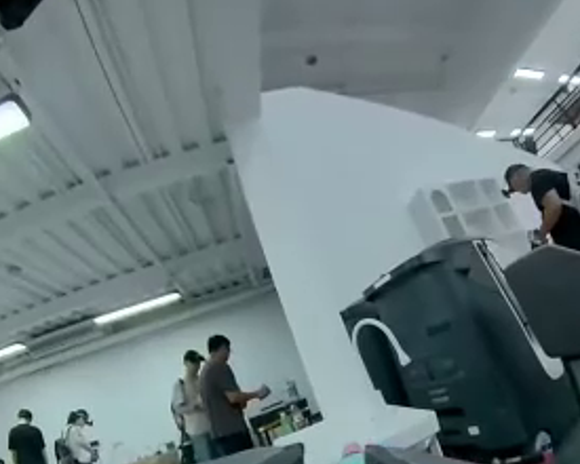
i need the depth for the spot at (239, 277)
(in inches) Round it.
174 inches
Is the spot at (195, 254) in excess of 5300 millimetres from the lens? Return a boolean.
false
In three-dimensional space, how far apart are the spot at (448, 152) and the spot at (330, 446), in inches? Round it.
130 inches
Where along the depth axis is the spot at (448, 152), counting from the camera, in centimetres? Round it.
325 centimetres
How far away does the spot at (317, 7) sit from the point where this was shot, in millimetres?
4613 millimetres
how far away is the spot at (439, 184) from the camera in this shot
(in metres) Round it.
2.74 metres
